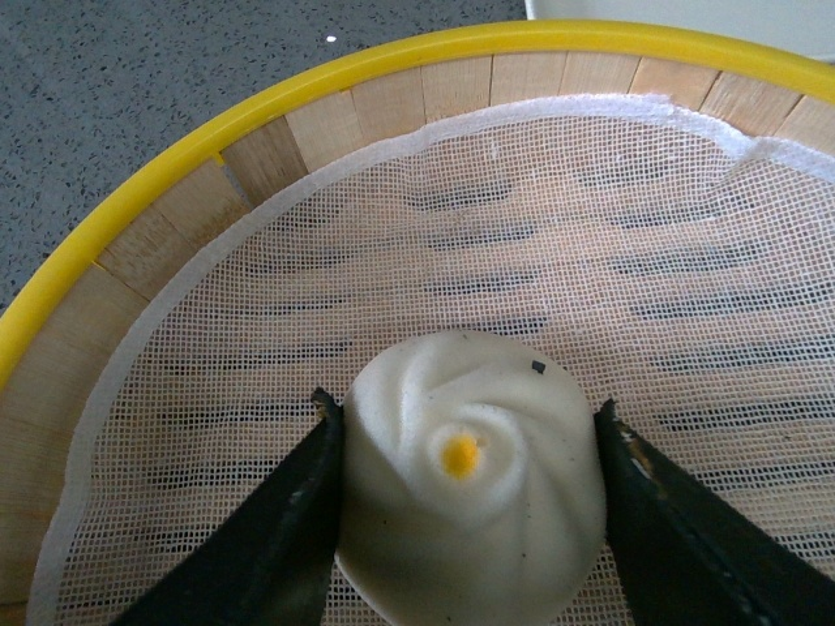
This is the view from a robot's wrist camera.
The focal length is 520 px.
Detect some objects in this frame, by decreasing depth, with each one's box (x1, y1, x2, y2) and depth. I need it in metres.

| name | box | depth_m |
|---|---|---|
| white steamer cloth | [29, 97, 835, 625] | 0.129 |
| bamboo steamer basket | [0, 21, 835, 623] | 0.105 |

